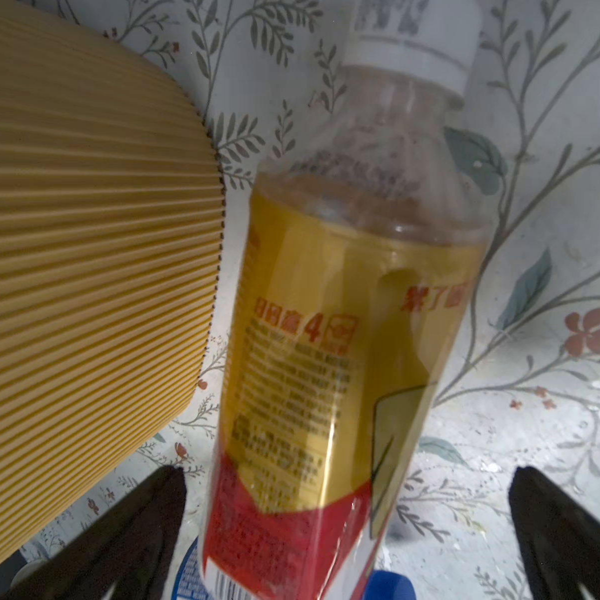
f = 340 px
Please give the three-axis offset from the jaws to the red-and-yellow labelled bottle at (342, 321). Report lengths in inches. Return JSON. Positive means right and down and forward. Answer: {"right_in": 0.0, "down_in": -2.0, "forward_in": 0.0}
